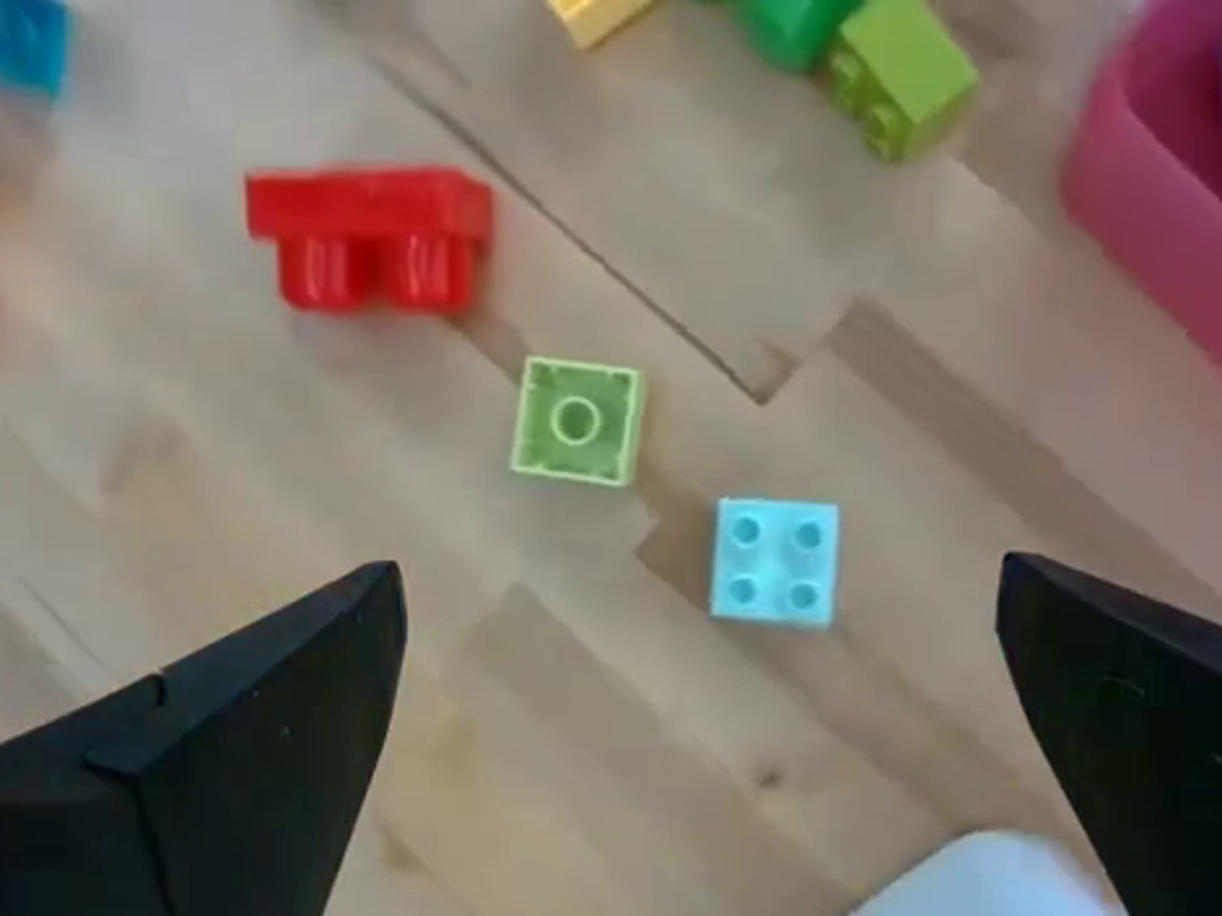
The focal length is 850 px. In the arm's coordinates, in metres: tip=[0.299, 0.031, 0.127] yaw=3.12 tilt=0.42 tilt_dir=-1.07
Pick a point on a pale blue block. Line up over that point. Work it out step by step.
Pale blue block: pixel (774, 561)
Spot straight below the gripper: (778, 531)
Offset right in the image ≈ -0.001 m
Offset up in the image ≈ -0.008 m
Image right, in the arm's axes = (cos(yaw), sin(yaw)) = (cos(3.12), sin(3.12)) = (-1.000, 0.022)
Image up, in the arm's axes = (-sin(yaw), cos(yaw)) = (-0.022, -1.000)
Move = offset right * image right + offset up * image up = -0.001 * (-1.000, 0.022) + (-0.008) * (-0.022, -1.000) = (0.001, 0.008) m
Goal = tip + move = (0.299, 0.031) + (0.001, 0.008) = (0.300, 0.039) m
Distance to move = sqrt(0.001^2 + 0.008^2) = 0.008 m
Already lined up (within 0.02 m)? 0.008 < 0.02, so yes
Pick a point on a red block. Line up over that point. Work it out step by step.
Red block: pixel (367, 237)
Spot straight below the gripper: (778, 531)
Offset right in the image ≈ -0.112 m
Offset up in the image ≈ 0.081 m
Image right, in the arm's axes = (cos(yaw), sin(yaw)) = (cos(3.12), sin(3.12)) = (-1.000, 0.022)
Image up, in the arm's axes = (-sin(yaw), cos(yaw)) = (-0.022, -1.000)
Move = offset right * image right + offset up * image up = -0.112 * (-1.000, 0.022) + 0.081 * (-0.022, -1.000) = (0.110, -0.083) m
Goal = tip + move = (0.299, 0.031) + (0.110, -0.083) = (0.409, -0.052) m
Distance to move = sqrt(0.110^2 + (-0.083)^2) = 0.138 m
Already lined up (within 0.02 m)? 0.138 >= 0.02, so no
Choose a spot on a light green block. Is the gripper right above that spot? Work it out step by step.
Light green block: pixel (579, 419)
Spot straight below the gripper: (778, 531)
Offset right in the image ≈ -0.055 m
Offset up in the image ≈ 0.030 m
Image right, in the arm's axes = (cos(yaw), sin(yaw)) = (cos(3.12), sin(3.12)) = (-1.000, 0.022)
Image up, in the arm's axes = (-sin(yaw), cos(yaw)) = (-0.022, -1.000)
Move = offset right * image right + offset up * image up = -0.055 * (-1.000, 0.022) + 0.030 * (-0.022, -1.000) = (0.054, -0.031) m
Goal = tip + move = (0.299, 0.031) + (0.054, -0.031) = (0.353, 0.000) m
Distance to move = sqrt(0.054^2 + (-0.031)^2) = 0.062 m
Lined up (within 0.02 m)? 0.062 >= 0.02, so no
